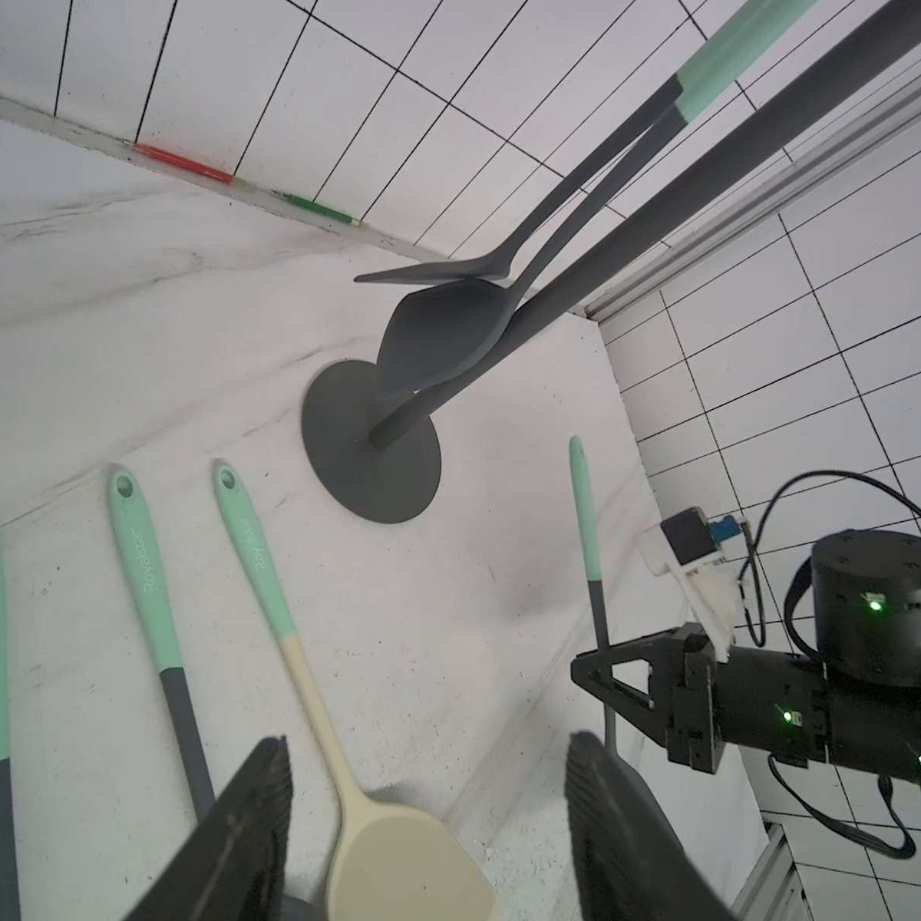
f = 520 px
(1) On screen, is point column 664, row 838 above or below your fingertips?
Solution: below
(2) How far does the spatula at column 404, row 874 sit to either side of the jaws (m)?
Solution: left by 0.011m
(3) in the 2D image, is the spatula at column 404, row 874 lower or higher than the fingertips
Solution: lower
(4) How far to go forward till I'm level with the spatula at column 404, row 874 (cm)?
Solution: 11.1cm
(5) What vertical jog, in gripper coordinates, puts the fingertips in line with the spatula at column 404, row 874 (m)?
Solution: down by 0.261m
